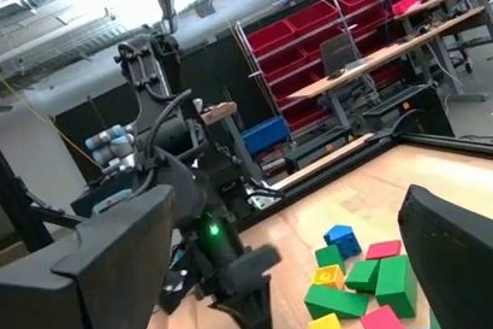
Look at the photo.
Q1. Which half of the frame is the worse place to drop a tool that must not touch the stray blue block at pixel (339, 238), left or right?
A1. right

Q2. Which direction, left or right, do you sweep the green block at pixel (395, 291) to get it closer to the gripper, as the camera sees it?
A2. left

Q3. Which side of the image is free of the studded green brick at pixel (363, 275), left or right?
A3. left

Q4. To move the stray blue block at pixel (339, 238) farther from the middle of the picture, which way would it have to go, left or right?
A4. right

